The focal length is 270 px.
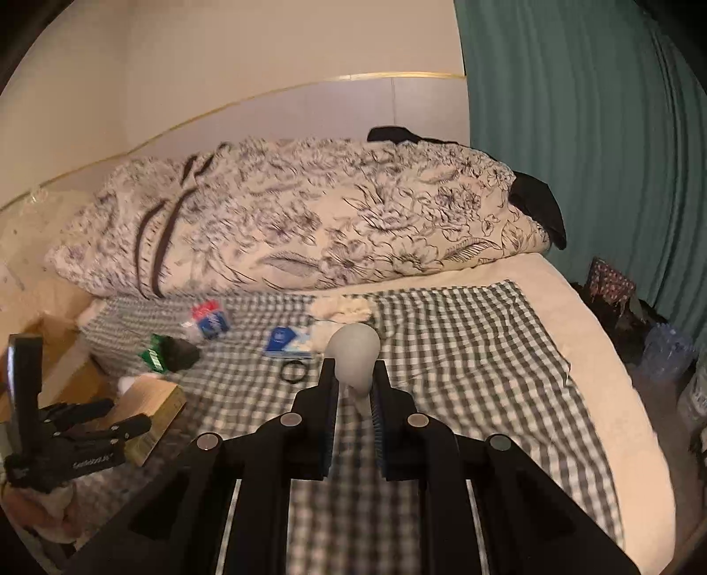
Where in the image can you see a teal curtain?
[575, 111]

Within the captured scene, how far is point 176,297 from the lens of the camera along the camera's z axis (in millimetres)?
536

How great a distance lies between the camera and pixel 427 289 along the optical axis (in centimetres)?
45.6

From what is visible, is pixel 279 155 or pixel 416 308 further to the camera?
pixel 279 155

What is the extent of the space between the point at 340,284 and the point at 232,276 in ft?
0.72

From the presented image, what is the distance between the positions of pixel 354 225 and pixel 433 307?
8.88 inches

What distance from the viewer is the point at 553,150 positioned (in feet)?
2.99

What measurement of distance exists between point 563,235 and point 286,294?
705 mm

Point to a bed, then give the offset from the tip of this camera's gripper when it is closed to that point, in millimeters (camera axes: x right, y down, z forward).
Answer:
(575, 319), offset (371, 0, 213)

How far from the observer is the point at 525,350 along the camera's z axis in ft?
1.01

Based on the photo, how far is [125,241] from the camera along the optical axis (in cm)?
55.8

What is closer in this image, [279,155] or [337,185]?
[337,185]

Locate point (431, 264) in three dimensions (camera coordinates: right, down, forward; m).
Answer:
(0.154, -0.065, 0.514)

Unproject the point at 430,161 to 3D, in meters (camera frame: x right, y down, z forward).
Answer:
(0.196, -0.345, 0.610)

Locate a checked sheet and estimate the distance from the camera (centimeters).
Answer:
[464, 336], 36.2 centimeters

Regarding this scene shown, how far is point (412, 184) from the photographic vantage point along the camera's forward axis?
56.1cm

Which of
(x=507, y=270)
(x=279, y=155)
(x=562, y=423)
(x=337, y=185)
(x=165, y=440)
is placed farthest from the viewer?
(x=279, y=155)

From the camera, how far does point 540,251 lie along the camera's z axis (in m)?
0.56

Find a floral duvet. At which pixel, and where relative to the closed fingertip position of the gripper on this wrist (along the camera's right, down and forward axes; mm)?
(332, 212), offset (-43, -208, 404)

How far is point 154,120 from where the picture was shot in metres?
1.09

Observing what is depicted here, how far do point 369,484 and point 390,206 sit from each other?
48.8cm
